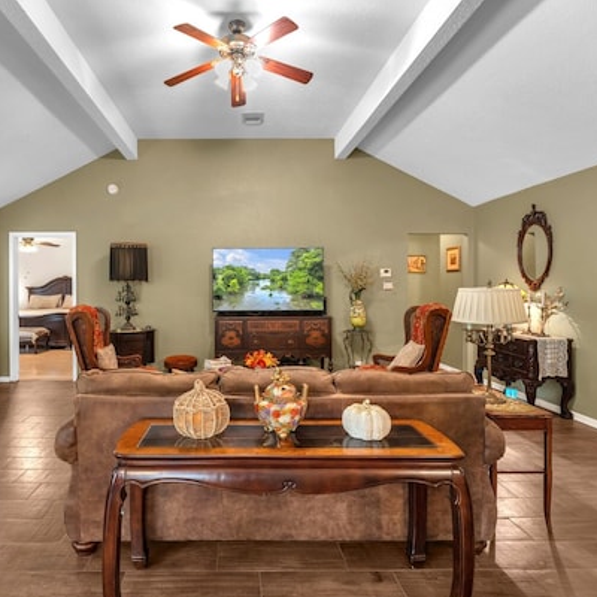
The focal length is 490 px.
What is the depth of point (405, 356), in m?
4.05
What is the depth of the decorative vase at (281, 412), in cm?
191.2
